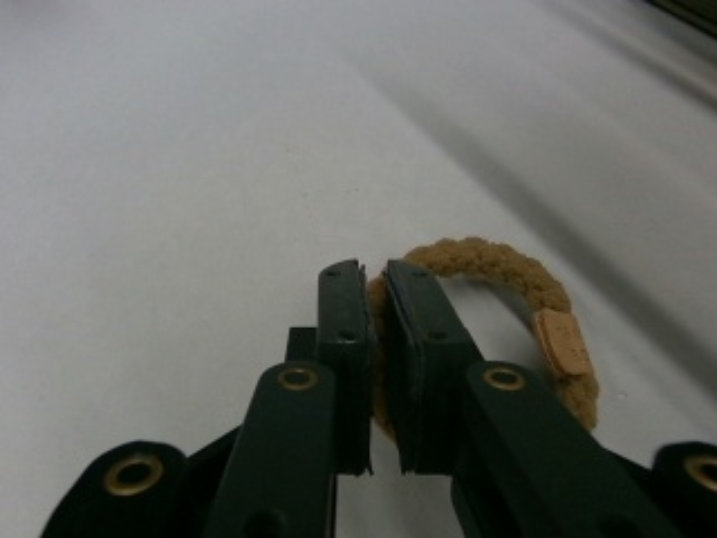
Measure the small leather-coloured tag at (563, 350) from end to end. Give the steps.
Actual size: about 1.2 cm
Endpoints: (550, 309), (571, 373)
Size in pixels = sqrt((571 - 550)^2 + (373 - 309)^2) = 67 px
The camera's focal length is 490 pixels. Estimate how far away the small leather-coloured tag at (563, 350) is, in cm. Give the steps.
Distance = focal length * actual size / size in pixels = 490 * 1.2 / 67 = 8.8 cm
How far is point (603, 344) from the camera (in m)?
0.117
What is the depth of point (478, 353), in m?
0.074
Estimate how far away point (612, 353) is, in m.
0.116
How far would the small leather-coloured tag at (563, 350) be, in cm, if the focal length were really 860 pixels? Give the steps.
Distance = focal length * actual size / size in pixels = 860 * 1.2 / 67 = 15.4 cm
